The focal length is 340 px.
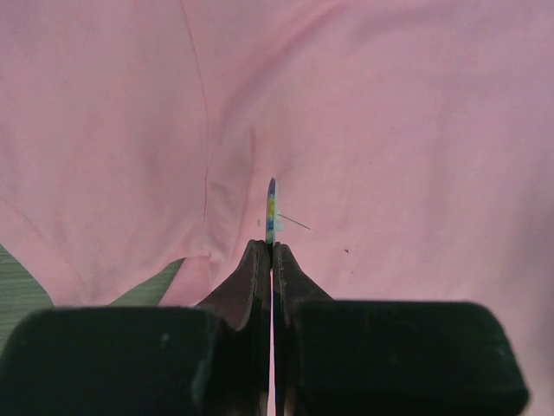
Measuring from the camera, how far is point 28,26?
0.554 ft

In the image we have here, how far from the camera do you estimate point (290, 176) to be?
0.20 metres

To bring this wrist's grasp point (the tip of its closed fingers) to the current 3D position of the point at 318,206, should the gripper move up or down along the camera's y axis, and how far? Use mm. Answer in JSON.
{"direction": "up", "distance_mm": 20}

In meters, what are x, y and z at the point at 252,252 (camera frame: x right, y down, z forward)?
(-0.010, 0.016, 0.129)

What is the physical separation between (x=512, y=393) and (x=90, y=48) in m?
0.21

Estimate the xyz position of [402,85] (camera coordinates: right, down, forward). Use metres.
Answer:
(0.072, -0.072, 0.195)

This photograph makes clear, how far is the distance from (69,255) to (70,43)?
118 mm

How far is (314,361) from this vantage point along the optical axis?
3.4 centimetres

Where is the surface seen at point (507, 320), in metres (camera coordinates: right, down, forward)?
(0.171, 0.082, 0.250)

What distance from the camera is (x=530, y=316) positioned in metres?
0.25

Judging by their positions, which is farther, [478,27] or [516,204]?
[516,204]

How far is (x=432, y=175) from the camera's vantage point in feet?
0.70

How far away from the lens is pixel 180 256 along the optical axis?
207mm

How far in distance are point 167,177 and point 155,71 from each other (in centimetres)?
5.7

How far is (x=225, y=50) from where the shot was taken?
18.0cm

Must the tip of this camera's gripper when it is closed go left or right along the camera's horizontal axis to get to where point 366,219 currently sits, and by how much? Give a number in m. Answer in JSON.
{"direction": "right", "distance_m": 0.060}

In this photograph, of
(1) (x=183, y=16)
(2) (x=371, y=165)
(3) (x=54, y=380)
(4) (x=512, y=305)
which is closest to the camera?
(3) (x=54, y=380)

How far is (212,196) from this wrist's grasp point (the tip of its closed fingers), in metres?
0.06

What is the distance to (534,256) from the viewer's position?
0.776 ft

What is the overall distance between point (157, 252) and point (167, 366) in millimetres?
187

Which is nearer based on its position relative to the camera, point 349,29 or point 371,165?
point 349,29

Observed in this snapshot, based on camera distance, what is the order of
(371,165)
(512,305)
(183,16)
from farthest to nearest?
(512,305)
(371,165)
(183,16)

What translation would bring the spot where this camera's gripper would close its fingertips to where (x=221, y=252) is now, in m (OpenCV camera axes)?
(-0.030, 0.007, 0.049)

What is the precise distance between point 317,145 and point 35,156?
0.520ft

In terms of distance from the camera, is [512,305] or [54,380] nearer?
[54,380]

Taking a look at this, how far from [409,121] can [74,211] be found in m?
0.20

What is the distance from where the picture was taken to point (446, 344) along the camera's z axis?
3.3 centimetres
